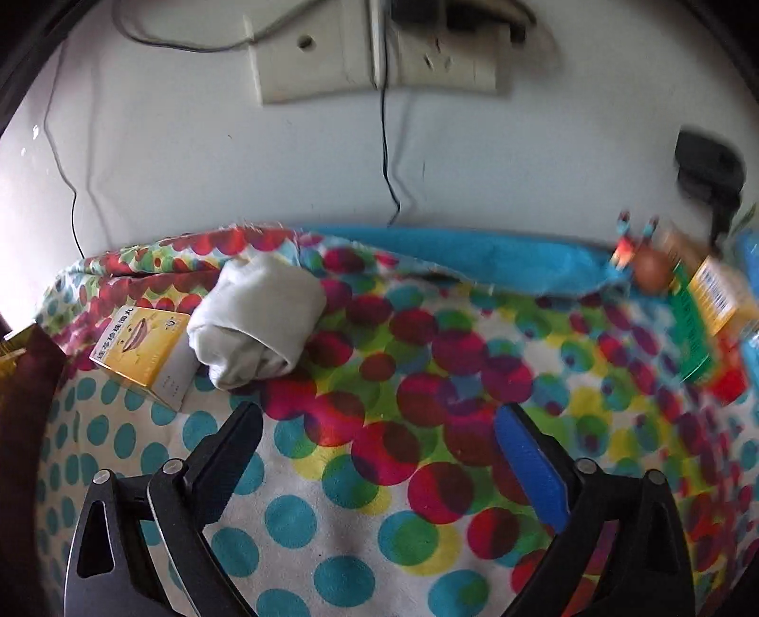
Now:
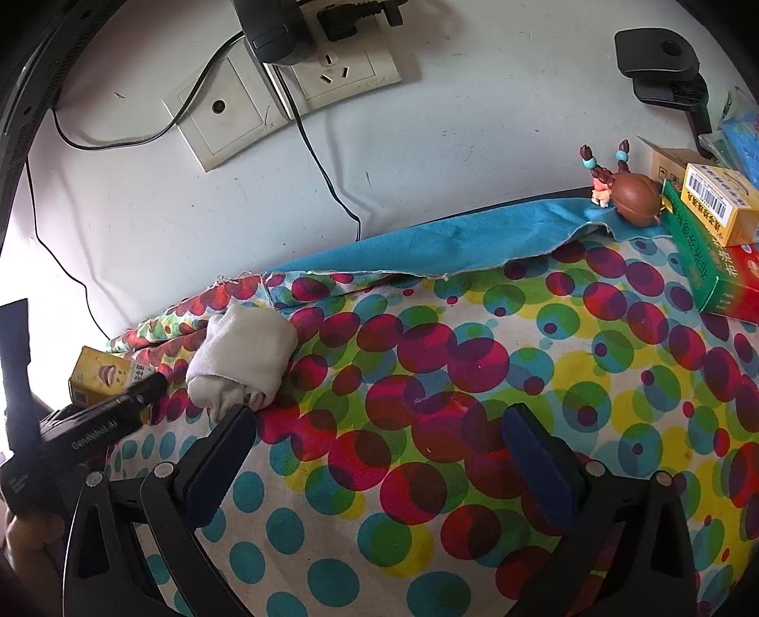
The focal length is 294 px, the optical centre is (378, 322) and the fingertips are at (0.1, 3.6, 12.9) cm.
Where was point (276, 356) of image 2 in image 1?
[307, 324]
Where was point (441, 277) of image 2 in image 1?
[487, 288]
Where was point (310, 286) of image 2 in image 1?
[346, 258]
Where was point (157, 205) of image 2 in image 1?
[190, 125]
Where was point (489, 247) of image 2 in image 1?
[522, 273]
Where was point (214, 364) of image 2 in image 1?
[237, 317]
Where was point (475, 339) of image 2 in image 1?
[506, 355]
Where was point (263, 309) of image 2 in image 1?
[291, 268]
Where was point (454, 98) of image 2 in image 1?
[530, 127]
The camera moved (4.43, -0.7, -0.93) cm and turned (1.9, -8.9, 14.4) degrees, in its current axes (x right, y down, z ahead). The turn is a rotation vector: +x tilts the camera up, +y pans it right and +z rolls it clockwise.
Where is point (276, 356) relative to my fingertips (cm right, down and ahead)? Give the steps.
In image 1: (307, 324)
Lens distortion: small
Without the rotation = (307, 324) rotated by (-1.9, 8.9, -14.4) degrees = (357, 345)
Disparity in x = 357 − 276 = 81 px
Pixels from centre = 357 − 378 = -21 px
Depth = (focal length × move right − pixels from centre × move ahead) / disparity = (294 × 4.43 − (-21) × (-0.93)) / 81 = (1302.42 − 19.53) / 81 = 1282.89 / 81 = 15.8 cm
Right of the camera ≈ -5.8 cm
Down from the camera ≈ 1.9 cm
Offset = (right, down, depth) − fingertips = (-5.8, 1.9, 15.8) − (0.1, 3.6, 12.9) = (-5.9, -1.7, 2.9) cm
If I closed now, would that point be between the fingertips? no
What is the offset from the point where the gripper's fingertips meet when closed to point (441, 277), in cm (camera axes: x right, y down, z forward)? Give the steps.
In image 1: (487, 288)
Lens distortion: small
Without the rotation = (487, 288) rotated by (-1.9, 8.9, -14.4) degrees = (530, 262)
Disparity in x = 530 − 441 = 89 px
Pixels from centre = 530 − 378 = 152 px
Depth = (focal length × move right − pixels from centre × move ahead) / disparity = (294 × 4.43 − 152 × (-0.93)) / 89 = (1302.42 − (-141.36)) / 89 = 1443.78 / 89 = 16.2 cm
Right of the camera = (x − centre x) × depth / focal length = (441 − 378) × 16.2 / 294 = 3.5 cm
Down from the camera = (y − centre y) × depth / focal length = (277 − 322) × 16.2 / 294 = -2.5 cm
Offset = (right, down, depth) − fingertips = (3.5, -2.5, 16.2) − (0.1, 3.6, 12.9) = (3.4, -6.1, 3.3) cm
If I closed now, would that point be between the fingertips? no
